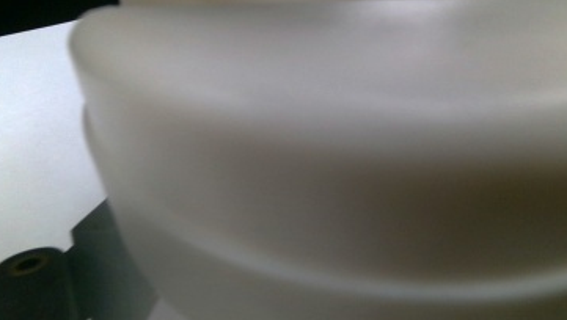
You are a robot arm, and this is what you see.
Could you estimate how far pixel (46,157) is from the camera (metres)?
0.193 metres
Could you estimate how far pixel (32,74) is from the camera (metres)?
0.273 metres
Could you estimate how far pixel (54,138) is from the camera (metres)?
0.207 metres
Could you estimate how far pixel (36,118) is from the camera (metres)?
0.224 metres
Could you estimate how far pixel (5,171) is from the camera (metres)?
0.184 metres
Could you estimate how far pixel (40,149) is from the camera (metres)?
0.199 metres
